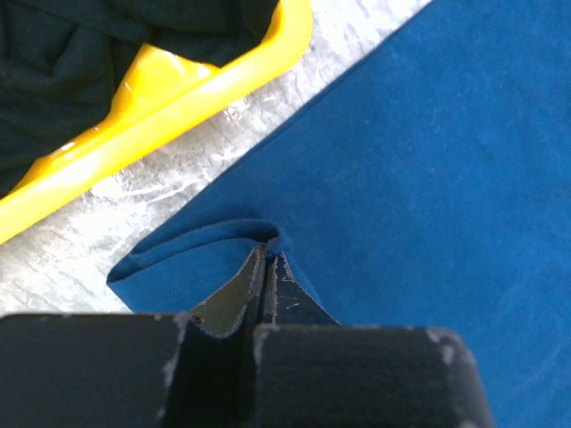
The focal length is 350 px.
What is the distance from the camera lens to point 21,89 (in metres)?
0.14

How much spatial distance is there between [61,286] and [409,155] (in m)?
0.22

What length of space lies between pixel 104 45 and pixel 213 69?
5.0cm

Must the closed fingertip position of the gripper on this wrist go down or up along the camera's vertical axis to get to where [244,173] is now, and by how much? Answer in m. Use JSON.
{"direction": "up", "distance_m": 0.042}

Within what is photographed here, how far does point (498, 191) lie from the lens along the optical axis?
0.24 m

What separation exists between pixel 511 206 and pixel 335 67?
0.16m

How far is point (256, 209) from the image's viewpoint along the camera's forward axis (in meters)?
0.20

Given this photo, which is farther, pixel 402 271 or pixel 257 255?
pixel 402 271

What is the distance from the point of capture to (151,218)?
0.629 feet

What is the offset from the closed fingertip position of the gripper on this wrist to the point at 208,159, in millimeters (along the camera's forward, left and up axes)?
(41, 35, 49)

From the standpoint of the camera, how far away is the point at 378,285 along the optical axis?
23.6cm

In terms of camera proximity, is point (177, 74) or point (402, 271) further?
point (402, 271)

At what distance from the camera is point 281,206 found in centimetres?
20.5

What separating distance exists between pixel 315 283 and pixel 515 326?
181 mm

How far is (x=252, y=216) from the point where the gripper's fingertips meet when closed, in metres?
0.06

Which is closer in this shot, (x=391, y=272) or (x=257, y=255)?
(x=257, y=255)

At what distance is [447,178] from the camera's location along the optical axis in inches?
8.95

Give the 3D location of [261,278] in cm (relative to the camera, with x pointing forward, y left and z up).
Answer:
(11.0, 0.7, -2.0)

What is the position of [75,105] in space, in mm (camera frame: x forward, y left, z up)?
(148, 89, 47)

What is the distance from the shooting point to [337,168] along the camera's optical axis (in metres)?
0.21

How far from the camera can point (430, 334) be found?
0.107 ft

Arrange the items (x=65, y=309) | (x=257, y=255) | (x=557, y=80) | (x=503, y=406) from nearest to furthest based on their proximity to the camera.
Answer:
(x=257, y=255) < (x=65, y=309) < (x=557, y=80) < (x=503, y=406)

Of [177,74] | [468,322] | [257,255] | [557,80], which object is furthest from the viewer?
[468,322]

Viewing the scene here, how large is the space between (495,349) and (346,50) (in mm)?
254

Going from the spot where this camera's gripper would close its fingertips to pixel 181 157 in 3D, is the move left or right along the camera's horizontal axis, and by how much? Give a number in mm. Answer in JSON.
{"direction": "left", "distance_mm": 49}

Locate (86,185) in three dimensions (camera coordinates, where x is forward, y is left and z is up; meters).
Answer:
(0.122, 0.070, 0.011)

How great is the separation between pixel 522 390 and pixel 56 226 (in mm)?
363
